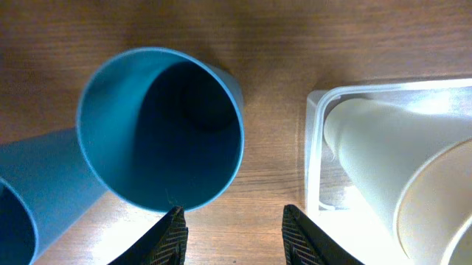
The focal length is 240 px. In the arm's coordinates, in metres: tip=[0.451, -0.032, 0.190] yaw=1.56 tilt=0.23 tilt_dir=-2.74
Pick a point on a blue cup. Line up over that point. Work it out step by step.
Blue cup: at (161, 129)
Where the gripper would land: (252, 121)
Offset right in the image ≈ -0.081 m
Offset up in the image ≈ 0.005 m (measured in the arm's xy plane; from this camera angle, the point appears below the landing spot)
Image right, in the arm's axes = (cos(yaw), sin(yaw)) = (cos(1.56), sin(1.56)) = (0.011, 1.000)
Image up, in the arm's axes = (-sin(yaw), cos(yaw)) = (-1.000, 0.011)
Move = offset right × image right + offset up × image up = -0.081 × (0.011, 1.000) + 0.005 × (-1.000, 0.011) = (-0.006, -0.081) m
Target = tip + move = (0.451, -0.032) + (-0.006, -0.081) = (0.445, -0.113) m
Distance to move = √((-0.006)² + (-0.081)²) = 0.081 m
Already lined up (within 0.02 m)? 0.081 ≥ 0.02, so no
